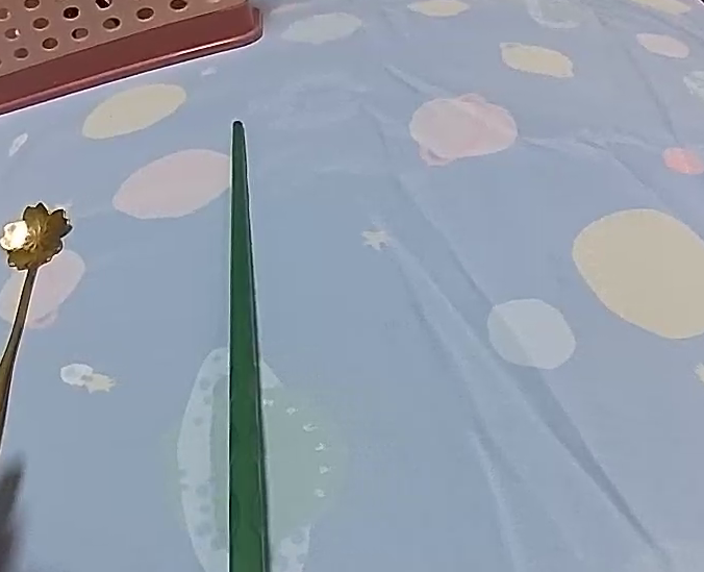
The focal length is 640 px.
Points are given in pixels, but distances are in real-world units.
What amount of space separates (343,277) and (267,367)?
1.50 inches

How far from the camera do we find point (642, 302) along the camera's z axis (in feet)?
0.57

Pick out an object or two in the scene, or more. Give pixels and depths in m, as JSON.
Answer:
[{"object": "green chopstick", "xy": [245, 388], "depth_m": 0.160}, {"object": "gold spoon", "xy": [24, 304], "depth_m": 0.203}]

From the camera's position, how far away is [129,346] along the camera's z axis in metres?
0.18

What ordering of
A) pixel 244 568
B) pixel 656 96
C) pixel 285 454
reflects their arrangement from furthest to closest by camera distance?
pixel 656 96 → pixel 285 454 → pixel 244 568

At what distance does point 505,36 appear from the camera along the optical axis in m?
0.31

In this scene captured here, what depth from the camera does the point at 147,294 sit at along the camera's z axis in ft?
0.64

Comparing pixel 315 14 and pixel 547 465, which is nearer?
pixel 547 465

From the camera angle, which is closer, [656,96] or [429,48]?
[656,96]

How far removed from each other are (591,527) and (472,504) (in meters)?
0.03

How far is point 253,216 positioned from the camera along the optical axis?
0.22 m

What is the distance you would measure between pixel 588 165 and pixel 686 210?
39mm

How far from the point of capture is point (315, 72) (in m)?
0.30

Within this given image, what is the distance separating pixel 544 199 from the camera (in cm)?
21.0

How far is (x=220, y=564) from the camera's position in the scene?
129mm

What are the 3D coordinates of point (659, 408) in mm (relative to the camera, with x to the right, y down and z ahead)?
(78, 26, 148)

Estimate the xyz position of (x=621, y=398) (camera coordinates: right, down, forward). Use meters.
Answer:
(0.068, 0.024, 0.151)

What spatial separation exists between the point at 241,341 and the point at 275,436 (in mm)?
31
